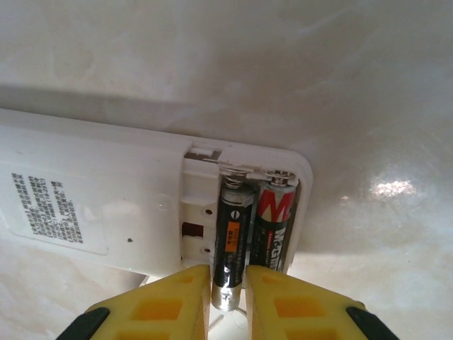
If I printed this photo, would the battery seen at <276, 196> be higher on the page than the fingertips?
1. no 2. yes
2.
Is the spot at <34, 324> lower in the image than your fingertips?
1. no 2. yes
2.
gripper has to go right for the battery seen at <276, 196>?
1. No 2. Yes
2.
